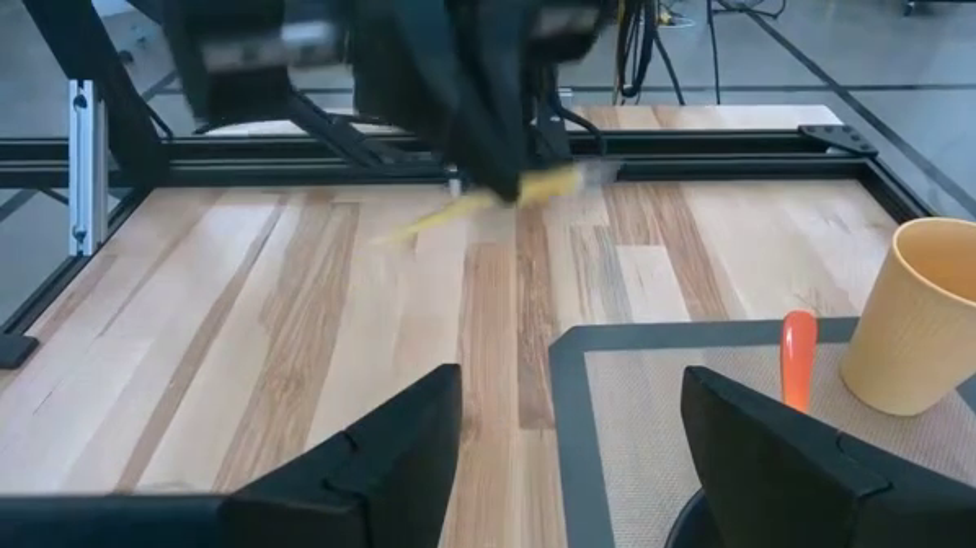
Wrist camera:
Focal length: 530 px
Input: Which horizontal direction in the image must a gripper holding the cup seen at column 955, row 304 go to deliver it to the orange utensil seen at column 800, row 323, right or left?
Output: left
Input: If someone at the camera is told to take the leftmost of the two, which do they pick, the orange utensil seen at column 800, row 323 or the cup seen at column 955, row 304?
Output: the orange utensil
